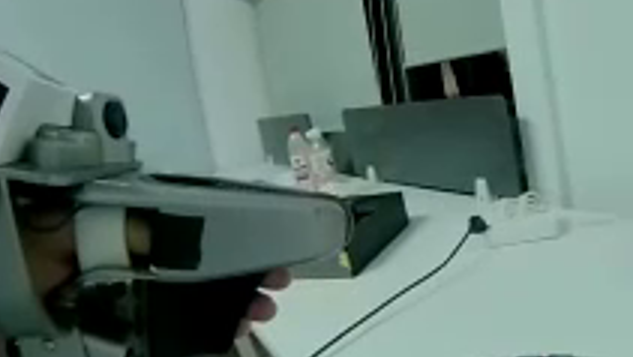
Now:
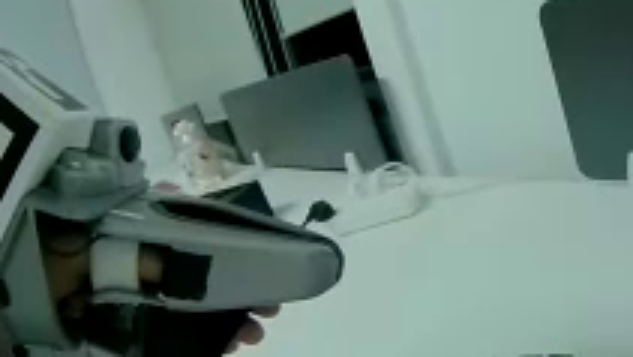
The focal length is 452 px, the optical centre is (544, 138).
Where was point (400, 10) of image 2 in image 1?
[548, 59]
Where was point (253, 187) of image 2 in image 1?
[390, 201]
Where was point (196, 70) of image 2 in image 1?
[300, 81]
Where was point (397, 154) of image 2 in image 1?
[528, 184]
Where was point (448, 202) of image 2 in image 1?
[581, 231]
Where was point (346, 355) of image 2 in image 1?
[533, 333]
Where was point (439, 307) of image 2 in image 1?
[606, 303]
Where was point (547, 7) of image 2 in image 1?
out of view
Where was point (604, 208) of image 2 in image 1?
out of view
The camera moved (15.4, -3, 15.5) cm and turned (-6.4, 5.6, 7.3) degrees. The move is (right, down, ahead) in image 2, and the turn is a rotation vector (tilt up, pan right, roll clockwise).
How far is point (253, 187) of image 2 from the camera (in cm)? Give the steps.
Match in image 1: (390, 201)
Lens distortion: too large to triangulate
Depth ~ 78.9 cm
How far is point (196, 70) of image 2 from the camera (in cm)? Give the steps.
Match in image 1: (300, 81)
Lens distortion: too large to triangulate
Depth ~ 183.9 cm
